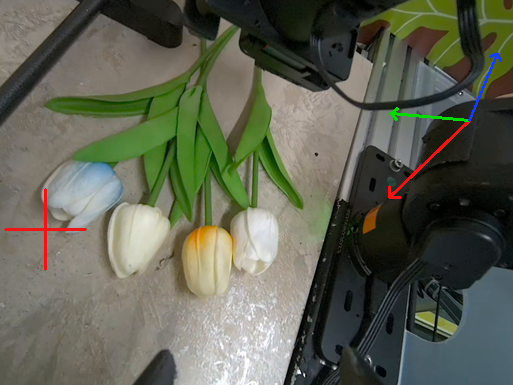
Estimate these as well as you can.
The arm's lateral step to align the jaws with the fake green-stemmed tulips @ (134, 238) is 7.8 cm to the left.
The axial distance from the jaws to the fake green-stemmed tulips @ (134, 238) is 9.1 cm.
